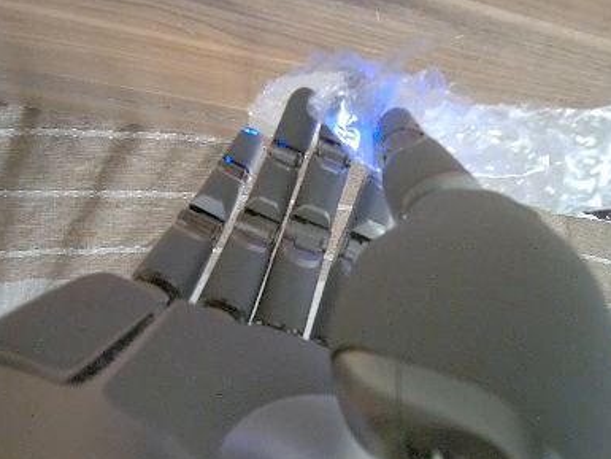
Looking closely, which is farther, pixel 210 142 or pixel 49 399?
pixel 210 142

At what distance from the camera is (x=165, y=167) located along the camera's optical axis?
721 millimetres

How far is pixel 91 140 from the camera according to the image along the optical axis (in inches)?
27.14

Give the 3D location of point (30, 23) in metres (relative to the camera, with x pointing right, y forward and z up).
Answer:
(-0.177, 0.231, 0.122)

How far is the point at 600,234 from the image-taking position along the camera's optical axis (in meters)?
0.922

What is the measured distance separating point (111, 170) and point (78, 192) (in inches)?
2.99

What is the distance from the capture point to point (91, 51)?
10.75 inches

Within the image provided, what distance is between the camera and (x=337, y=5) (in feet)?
0.520

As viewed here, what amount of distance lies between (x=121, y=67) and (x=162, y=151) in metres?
0.429

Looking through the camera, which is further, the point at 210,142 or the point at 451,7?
the point at 210,142

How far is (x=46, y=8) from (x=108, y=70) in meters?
0.124

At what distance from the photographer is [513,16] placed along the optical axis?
0.146 m

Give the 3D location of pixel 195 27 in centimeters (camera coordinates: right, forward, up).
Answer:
(-6.2, 20.2, 10.4)

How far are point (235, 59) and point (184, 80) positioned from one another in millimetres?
90

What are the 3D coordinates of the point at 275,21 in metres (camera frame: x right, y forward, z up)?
(-0.015, 0.180, 0.096)

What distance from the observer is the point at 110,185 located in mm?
706

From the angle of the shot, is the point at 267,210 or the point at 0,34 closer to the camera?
the point at 267,210

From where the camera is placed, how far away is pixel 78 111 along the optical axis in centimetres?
63.3

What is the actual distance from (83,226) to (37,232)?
8.4 cm

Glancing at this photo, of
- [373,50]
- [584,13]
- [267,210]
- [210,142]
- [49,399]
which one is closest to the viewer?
[49,399]

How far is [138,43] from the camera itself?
0.791 ft

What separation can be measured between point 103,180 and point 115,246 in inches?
4.95

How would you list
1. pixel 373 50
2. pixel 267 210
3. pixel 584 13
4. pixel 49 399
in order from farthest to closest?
pixel 373 50 > pixel 584 13 > pixel 267 210 > pixel 49 399
